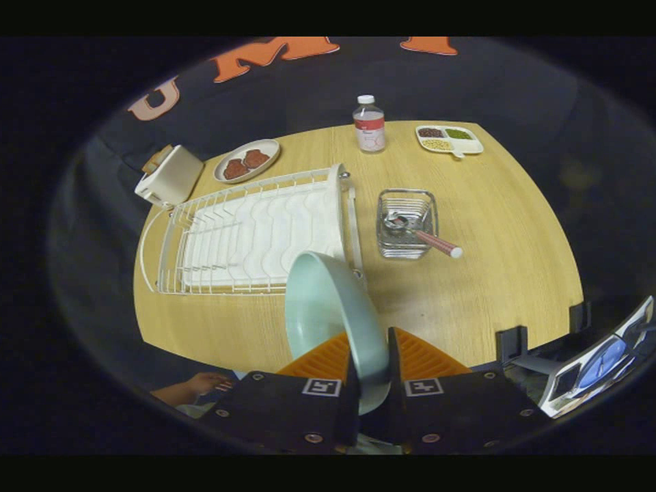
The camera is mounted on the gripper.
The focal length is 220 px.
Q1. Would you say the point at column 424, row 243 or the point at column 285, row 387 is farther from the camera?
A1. the point at column 424, row 243

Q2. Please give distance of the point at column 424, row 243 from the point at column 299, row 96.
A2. 57.4 cm

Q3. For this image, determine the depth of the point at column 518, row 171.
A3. 34.8 cm

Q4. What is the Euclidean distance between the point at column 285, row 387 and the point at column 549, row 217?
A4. 53.8 cm

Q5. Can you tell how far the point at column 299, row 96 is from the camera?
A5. 49.8 cm

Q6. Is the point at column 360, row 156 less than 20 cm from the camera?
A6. nope

